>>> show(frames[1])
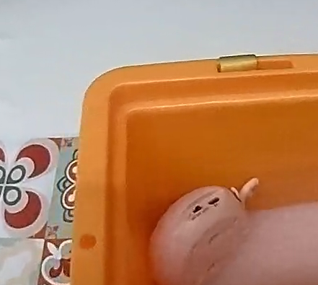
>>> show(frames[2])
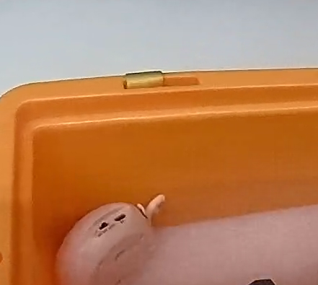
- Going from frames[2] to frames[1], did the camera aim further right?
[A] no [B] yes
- [A] no
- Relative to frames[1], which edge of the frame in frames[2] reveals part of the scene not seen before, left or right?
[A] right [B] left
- [A] right
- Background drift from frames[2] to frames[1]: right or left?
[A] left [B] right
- [B] right
